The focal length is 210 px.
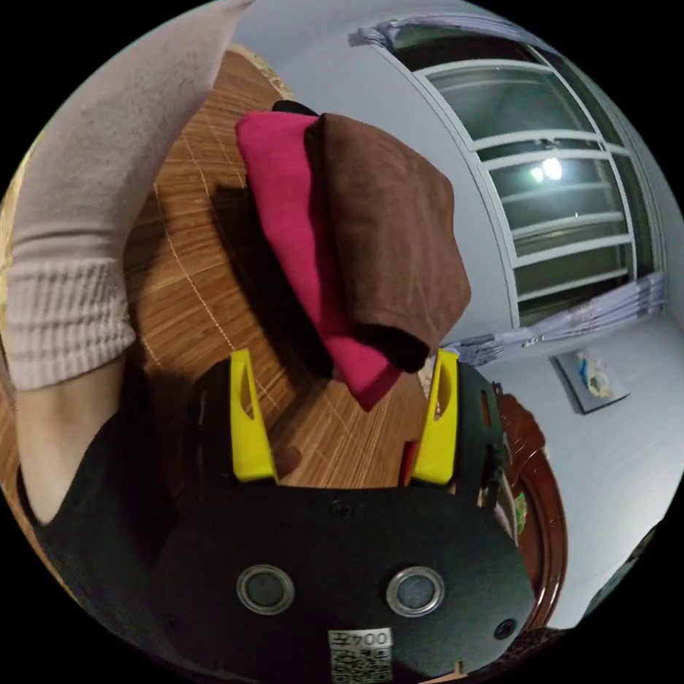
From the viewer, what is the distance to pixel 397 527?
0.039 metres

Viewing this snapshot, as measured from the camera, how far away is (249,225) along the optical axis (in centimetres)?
23.8

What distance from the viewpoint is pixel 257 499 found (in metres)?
0.045

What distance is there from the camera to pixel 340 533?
0.039m

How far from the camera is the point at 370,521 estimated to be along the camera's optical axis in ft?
0.136

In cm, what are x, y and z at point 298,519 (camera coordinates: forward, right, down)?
(4.2, -1.1, 4.6)

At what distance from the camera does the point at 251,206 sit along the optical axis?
253 mm

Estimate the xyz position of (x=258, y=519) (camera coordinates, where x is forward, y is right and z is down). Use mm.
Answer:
(40, -22, 47)

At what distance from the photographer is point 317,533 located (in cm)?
3.9

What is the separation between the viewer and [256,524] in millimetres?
39

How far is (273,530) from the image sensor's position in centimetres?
3.8
